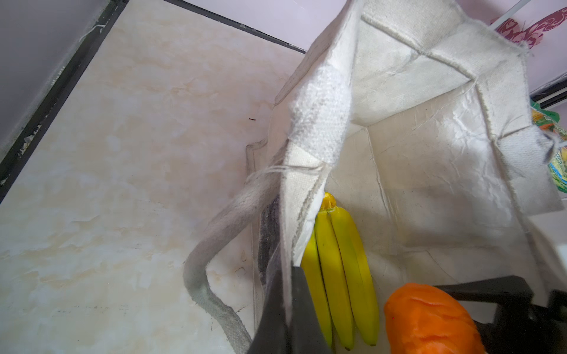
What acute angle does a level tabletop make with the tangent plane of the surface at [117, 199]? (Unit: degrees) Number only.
0

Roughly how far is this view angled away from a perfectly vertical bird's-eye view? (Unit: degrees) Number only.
28

